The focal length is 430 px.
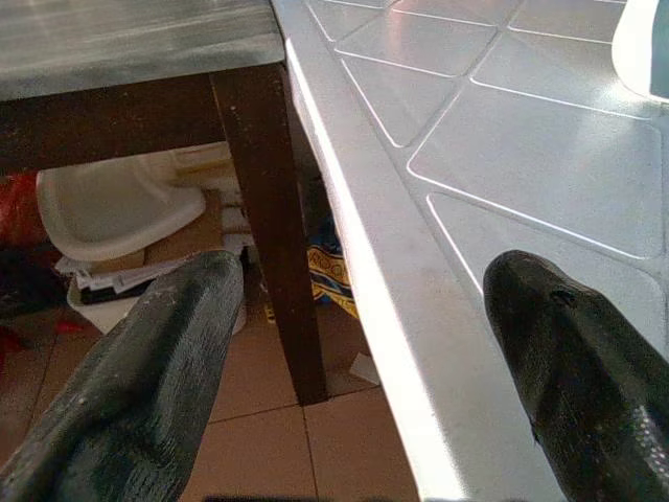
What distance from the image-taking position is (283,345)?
68.1 centimetres

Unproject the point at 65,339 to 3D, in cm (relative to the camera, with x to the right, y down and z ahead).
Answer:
(-64.1, 21.2, 100.0)

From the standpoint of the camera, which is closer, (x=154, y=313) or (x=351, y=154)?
(x=154, y=313)

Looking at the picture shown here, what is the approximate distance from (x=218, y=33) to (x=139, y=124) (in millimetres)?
107

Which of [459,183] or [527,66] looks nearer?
[459,183]

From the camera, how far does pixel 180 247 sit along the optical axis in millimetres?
838

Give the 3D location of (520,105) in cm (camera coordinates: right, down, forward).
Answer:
(10.1, -8.0, 23.1)

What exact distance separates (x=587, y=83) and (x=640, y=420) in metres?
0.251

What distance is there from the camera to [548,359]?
0.243 feet

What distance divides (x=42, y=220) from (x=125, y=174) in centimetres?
18.9

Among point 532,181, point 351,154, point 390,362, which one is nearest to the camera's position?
point 390,362

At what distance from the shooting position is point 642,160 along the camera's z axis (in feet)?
0.611

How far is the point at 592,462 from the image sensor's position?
0.209 ft

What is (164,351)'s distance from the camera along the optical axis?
0.207 feet

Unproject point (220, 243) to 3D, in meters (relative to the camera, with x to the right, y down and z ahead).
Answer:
(-0.229, -0.014, 0.840)

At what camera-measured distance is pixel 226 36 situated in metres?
0.344

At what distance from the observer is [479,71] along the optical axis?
267 mm

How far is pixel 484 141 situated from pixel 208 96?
26.3 cm

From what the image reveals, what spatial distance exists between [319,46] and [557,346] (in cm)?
30.2

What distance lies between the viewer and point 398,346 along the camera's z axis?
0.128m

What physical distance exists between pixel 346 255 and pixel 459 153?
7.3 centimetres

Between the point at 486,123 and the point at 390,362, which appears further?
the point at 486,123

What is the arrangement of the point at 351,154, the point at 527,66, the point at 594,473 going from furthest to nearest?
the point at 527,66, the point at 351,154, the point at 594,473
